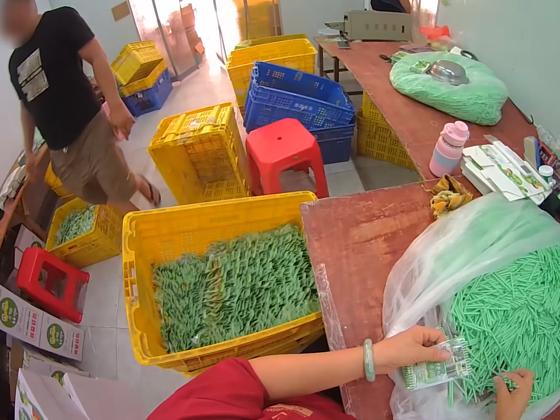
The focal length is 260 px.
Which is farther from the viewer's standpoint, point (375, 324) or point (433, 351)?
point (375, 324)

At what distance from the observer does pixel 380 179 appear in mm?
1395

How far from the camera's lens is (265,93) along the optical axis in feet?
3.844

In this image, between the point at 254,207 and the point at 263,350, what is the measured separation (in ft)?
1.384

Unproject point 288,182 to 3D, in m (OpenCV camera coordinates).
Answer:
(0.054, -0.174, 1.601)

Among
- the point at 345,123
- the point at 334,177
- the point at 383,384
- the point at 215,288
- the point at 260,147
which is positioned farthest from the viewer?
the point at 334,177

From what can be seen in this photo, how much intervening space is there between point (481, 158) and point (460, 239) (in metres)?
0.359

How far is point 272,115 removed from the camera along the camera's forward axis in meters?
1.282

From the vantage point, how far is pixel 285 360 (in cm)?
33.8

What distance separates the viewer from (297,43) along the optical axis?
1644 millimetres

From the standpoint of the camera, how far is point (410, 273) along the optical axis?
17.61 inches

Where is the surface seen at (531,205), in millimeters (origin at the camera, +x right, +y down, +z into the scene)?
(614, -13, 401)

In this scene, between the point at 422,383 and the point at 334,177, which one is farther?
the point at 334,177

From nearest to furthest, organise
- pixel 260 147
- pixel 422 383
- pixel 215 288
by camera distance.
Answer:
pixel 422 383 < pixel 215 288 < pixel 260 147

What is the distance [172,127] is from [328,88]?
100.2cm

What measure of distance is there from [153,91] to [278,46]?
4.865ft

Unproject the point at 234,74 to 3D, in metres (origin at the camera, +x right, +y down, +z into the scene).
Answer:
(-0.302, -0.841, 1.429)

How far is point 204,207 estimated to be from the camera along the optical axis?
0.698 metres

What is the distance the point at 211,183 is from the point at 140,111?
1701 millimetres

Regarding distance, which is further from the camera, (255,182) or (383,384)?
(255,182)

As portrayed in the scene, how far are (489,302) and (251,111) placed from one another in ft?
4.213

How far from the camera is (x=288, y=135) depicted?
1.126m

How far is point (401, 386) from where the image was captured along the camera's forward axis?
0.335m
